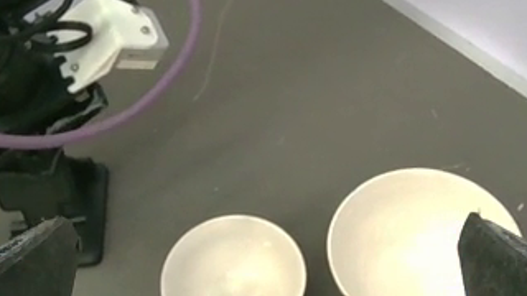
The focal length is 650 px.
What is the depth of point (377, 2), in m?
0.809
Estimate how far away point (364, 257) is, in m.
0.559
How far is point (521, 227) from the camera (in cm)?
59.8
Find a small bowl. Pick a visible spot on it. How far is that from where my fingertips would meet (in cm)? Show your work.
Where the fingertips would meet: pixel (268, 234), depth ≈ 14.9 cm
Small bowl: pixel (236, 272), depth ≈ 56.3 cm
Forward = object depth - fingertip depth = 56.3 - 14.9 = 41.4 cm
Right of the fingertips ≈ -3.8 cm
Down from the fingertips ≈ 8.9 cm
Distance = sqrt(forward^2 + right^2 + down^2) = sqrt(41.4^2 + (-3.8)^2 + 8.9^2) = 42.5 cm
